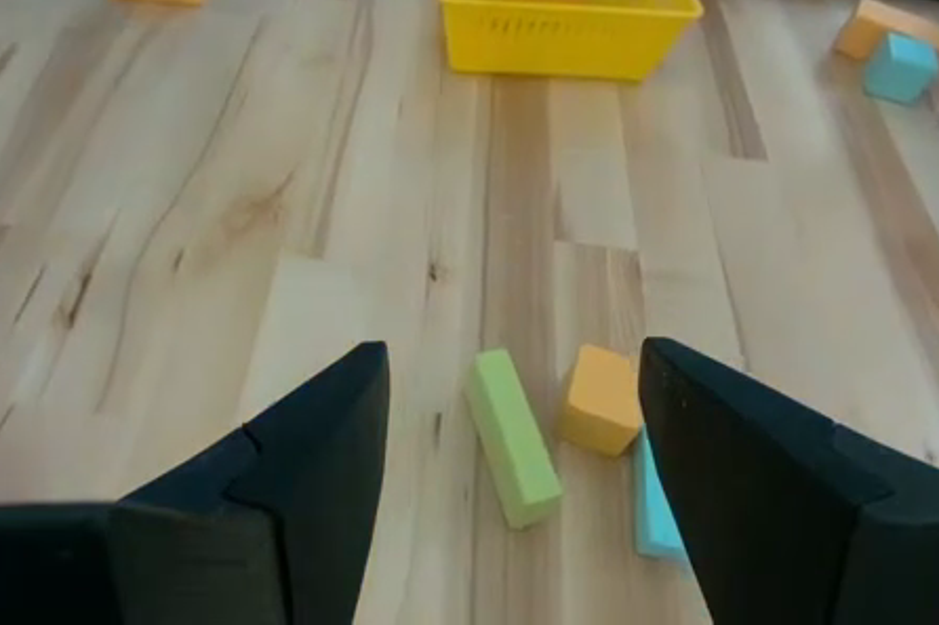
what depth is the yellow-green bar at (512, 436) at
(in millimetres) About 249 millimetres.
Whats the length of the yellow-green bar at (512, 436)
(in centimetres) Best guess, 6.4 centimetres.
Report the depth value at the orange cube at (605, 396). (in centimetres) Roughly 26.1 centimetres from the viewpoint.
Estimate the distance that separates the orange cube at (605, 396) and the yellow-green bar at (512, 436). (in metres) Best guess: 0.040 metres.
